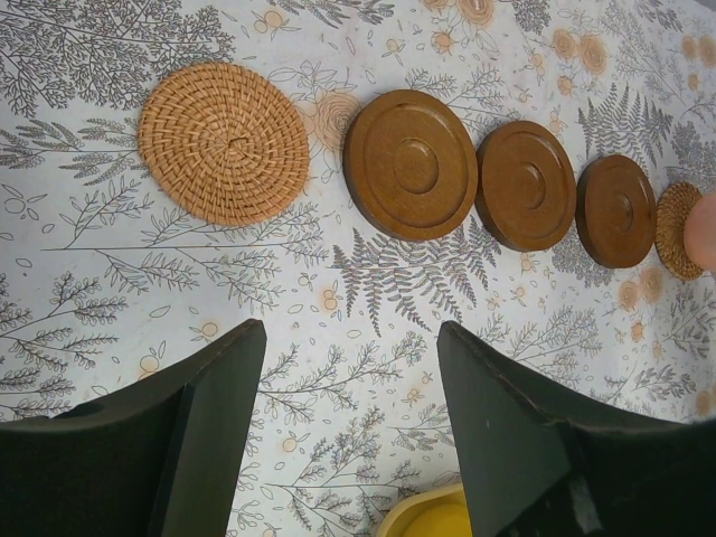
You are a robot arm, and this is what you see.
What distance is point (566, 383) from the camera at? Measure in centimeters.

38.6

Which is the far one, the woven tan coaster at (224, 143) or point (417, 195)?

point (417, 195)

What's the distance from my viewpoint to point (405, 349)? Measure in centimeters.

31.4

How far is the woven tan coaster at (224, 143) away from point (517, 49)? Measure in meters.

0.273

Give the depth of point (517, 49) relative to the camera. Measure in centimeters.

37.4

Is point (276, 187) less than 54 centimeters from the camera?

yes

